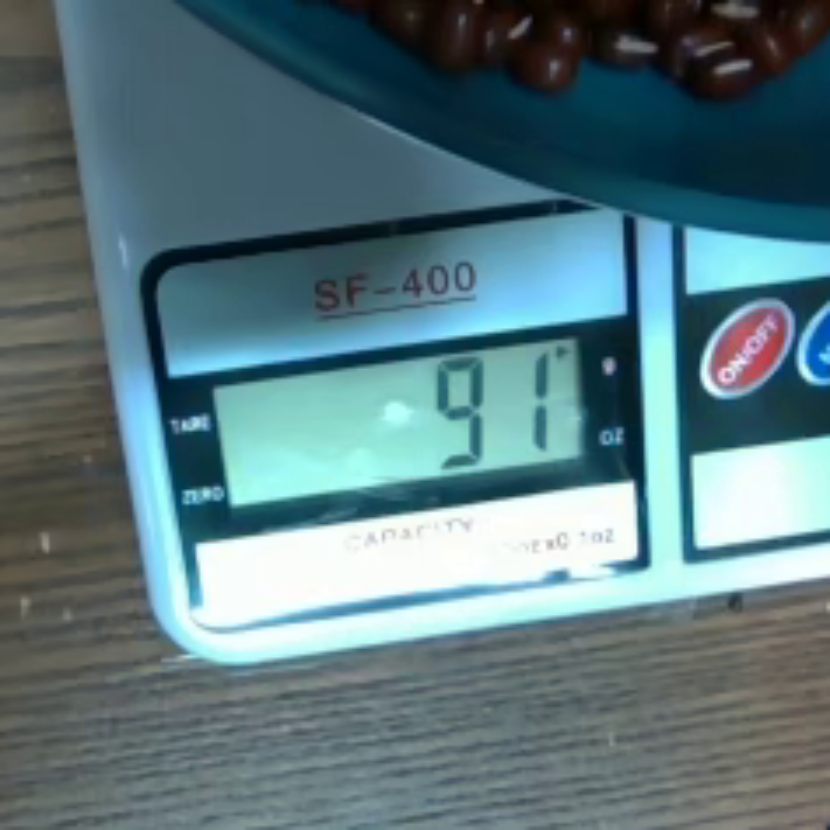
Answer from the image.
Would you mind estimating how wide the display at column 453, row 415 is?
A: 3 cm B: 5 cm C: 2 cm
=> C
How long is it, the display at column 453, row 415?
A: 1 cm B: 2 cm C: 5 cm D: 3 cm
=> C
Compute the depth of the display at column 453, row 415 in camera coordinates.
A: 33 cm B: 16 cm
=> B
